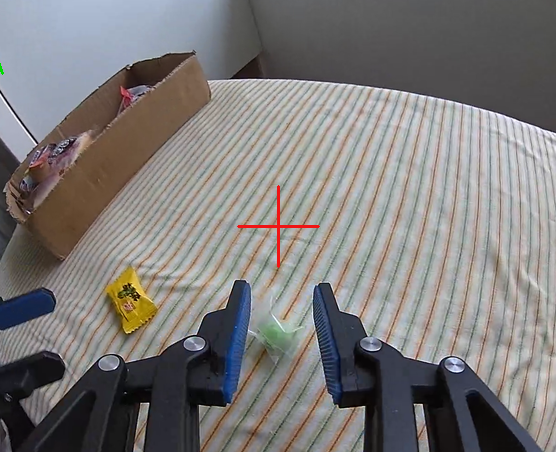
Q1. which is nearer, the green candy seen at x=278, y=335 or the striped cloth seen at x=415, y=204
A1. The green candy.

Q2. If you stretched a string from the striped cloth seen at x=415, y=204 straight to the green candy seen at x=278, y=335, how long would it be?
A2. Roughly 120 millimeters.

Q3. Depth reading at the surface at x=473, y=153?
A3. Roughly 183 millimeters.

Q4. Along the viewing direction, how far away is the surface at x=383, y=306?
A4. Roughly 142 millimeters.

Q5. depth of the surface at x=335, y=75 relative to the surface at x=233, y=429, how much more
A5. Roughly 550 millimeters.

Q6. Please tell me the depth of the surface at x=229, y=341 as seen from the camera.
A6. Roughly 79 millimeters.

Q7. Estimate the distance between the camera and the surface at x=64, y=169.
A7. Roughly 217 millimeters.

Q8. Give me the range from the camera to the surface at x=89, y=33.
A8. Roughly 295 millimeters.

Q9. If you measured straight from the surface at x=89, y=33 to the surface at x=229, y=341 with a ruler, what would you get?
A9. Roughly 491 millimeters.

